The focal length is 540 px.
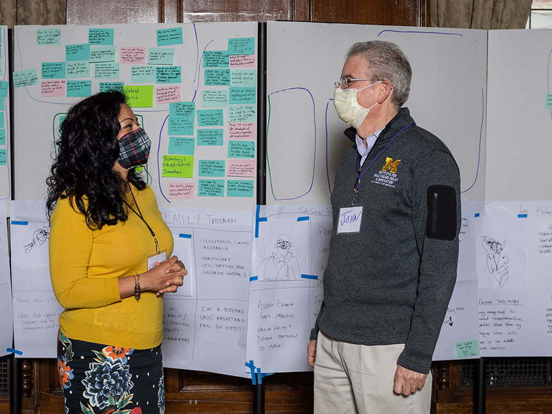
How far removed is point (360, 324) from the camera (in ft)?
5.14

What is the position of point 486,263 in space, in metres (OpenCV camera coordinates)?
(1.02, 0.28, 2.67)

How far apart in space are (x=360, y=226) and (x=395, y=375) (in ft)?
1.40

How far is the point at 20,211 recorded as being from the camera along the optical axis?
254 centimetres

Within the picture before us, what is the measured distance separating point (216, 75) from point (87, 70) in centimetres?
61

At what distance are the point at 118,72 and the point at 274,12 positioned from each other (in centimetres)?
91

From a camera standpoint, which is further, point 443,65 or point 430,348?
point 443,65

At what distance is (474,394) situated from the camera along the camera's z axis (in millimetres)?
2741

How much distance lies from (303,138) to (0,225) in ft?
4.95

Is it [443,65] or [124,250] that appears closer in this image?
[124,250]

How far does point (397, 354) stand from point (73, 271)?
3.09 ft

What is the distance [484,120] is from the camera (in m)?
2.65

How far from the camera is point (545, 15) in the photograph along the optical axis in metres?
3.06

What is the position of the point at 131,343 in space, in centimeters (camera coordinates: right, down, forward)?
(-42, 40, 156)

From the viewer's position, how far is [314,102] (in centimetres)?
257

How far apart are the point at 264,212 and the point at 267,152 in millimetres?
287

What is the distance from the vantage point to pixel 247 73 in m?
2.55

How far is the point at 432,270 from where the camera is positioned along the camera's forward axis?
4.75 ft

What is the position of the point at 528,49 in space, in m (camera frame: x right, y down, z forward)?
(1.21, -0.75, 2.63)

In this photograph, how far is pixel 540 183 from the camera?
266cm

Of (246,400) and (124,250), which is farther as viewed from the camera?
(246,400)
